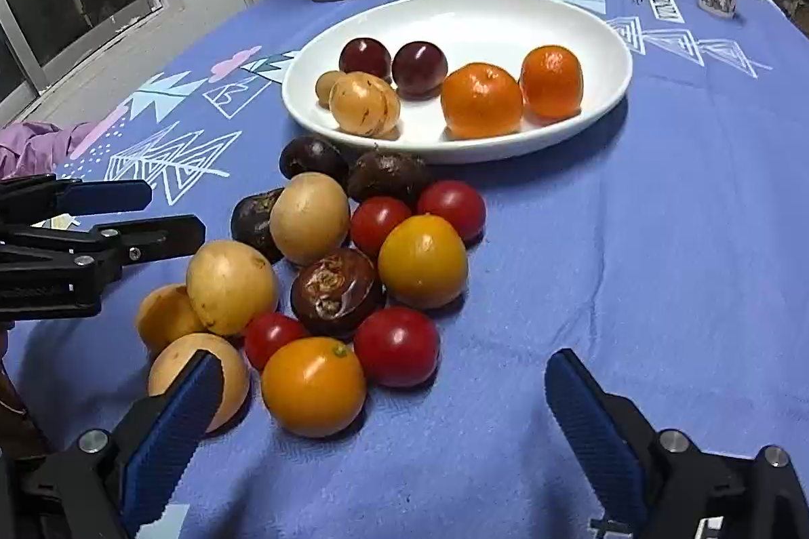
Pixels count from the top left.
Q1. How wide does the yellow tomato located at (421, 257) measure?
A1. 3.5 cm

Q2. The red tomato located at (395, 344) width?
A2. 3.1 cm

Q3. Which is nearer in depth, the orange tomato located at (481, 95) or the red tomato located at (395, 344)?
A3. the red tomato

